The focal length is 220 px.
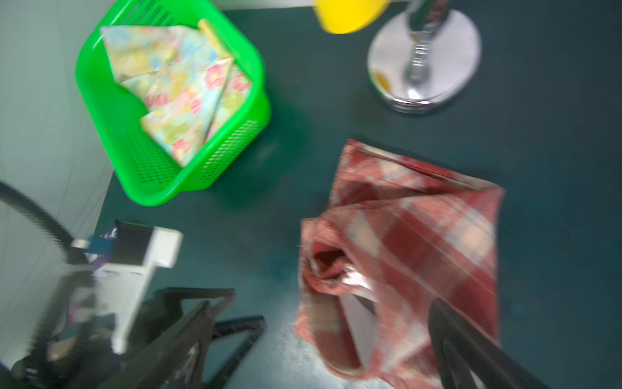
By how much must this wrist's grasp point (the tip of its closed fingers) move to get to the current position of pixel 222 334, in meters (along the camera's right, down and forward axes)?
(-0.079, 0.063, 0.091)

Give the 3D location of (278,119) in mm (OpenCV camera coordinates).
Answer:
(-61, -120, 387)

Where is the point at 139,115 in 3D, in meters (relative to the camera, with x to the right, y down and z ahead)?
(-0.354, -0.146, 0.443)

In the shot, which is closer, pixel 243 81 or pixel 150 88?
pixel 243 81

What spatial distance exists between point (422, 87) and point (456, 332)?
0.308 m

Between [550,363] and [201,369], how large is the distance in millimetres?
351

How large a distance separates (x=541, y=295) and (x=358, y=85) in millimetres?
344

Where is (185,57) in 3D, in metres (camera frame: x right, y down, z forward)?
(-0.264, -0.259, 0.448)

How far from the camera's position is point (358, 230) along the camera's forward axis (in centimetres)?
24.6

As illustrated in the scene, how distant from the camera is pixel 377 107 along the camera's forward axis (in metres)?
0.339

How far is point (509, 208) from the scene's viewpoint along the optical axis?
26.8cm

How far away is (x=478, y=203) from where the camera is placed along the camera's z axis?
9.61 inches

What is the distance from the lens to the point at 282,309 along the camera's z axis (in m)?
0.331

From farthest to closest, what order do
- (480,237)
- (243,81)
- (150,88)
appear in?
(150,88)
(243,81)
(480,237)

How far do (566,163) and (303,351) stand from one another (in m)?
0.402

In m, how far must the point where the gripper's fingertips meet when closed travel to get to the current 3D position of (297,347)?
0.272

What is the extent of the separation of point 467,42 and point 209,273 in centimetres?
50.9

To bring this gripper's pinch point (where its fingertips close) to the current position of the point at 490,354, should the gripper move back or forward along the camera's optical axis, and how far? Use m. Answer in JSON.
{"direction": "back", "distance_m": 0.030}

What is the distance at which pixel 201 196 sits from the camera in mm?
409

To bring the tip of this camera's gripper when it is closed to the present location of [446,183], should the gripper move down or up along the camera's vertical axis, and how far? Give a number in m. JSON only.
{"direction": "up", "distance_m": 0.060}

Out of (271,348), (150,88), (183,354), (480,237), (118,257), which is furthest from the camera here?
(150,88)

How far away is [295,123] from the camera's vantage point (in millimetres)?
375

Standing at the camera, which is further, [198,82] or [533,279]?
[198,82]

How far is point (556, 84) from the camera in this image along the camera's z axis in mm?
274

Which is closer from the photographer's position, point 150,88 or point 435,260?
point 435,260

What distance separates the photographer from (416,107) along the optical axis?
1.034 ft

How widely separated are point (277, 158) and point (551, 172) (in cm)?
36.8
